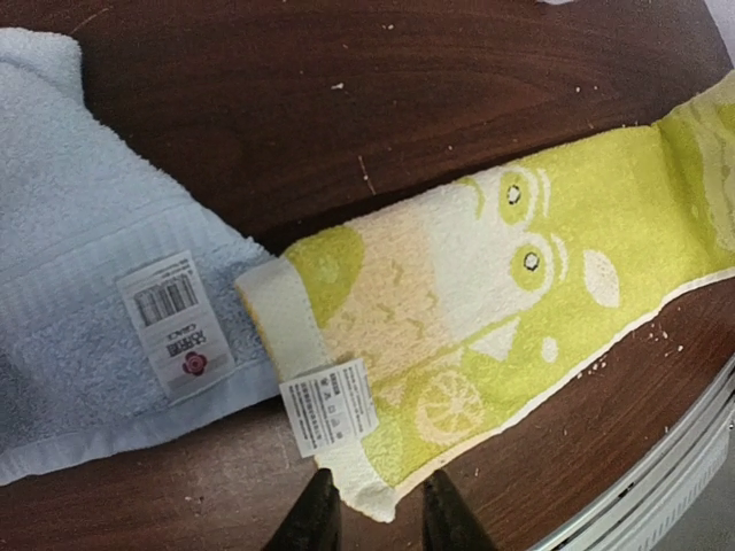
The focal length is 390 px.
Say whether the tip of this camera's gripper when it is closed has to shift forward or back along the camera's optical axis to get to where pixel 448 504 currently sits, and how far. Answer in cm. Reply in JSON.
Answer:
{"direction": "back", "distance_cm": 2.0}

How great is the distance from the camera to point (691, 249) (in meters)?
0.231

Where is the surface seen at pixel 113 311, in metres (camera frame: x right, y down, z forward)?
(-0.093, 0.009, 0.114)

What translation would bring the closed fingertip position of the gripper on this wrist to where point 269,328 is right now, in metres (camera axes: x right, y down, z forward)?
(-0.037, -0.039, 0.032)

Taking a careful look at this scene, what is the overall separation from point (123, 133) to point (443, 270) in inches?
5.85

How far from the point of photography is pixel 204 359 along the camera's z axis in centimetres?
13.2

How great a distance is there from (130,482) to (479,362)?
0.166 m

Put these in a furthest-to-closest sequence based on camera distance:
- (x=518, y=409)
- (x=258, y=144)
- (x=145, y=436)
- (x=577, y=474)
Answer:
(x=577, y=474)
(x=518, y=409)
(x=258, y=144)
(x=145, y=436)

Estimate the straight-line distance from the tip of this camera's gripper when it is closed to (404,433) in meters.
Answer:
0.066

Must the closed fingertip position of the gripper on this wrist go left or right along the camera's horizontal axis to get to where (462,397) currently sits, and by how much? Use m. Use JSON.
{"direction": "right", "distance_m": 0.037}

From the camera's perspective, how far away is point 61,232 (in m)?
0.100

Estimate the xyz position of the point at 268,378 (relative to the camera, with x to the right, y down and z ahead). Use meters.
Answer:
(-0.042, 0.035, 0.144)

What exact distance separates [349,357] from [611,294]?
15.8 centimetres

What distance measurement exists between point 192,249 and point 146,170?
3.6 cm

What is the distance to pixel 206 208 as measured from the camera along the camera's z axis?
0.135m

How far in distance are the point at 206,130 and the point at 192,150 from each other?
11mm

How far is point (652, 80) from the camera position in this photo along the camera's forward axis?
0.789 ft

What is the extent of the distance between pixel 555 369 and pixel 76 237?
0.221 m

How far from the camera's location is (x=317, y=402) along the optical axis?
0.134 metres

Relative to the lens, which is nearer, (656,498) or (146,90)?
(146,90)

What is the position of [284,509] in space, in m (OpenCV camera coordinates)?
(-0.042, 0.100, 0.152)

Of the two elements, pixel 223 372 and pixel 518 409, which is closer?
pixel 223 372

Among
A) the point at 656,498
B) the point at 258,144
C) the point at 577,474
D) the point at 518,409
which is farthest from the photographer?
the point at 656,498

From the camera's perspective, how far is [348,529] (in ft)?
0.531

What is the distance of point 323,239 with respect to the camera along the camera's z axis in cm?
14.0

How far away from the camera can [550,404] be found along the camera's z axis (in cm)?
19.8

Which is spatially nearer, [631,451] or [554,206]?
[554,206]
